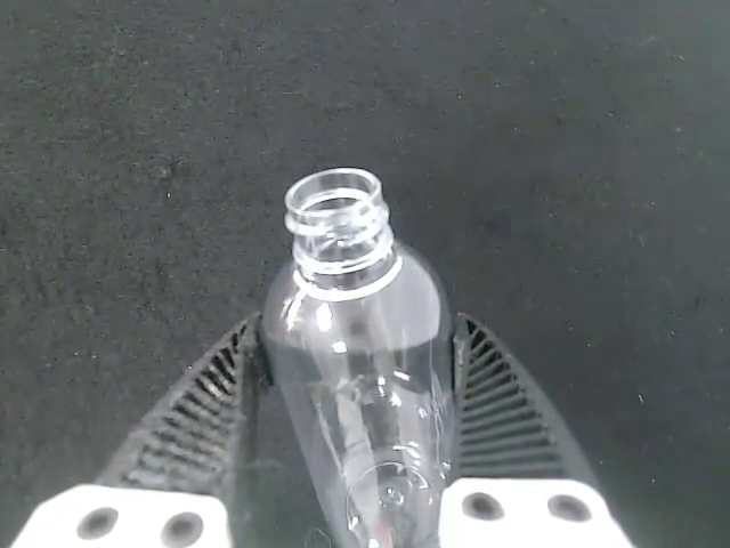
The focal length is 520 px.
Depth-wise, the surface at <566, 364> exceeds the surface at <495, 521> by 147 millimeters.
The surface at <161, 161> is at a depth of 241 millimeters.
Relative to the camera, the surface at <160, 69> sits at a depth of 251 millimeters.
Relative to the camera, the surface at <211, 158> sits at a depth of 241 millimeters.
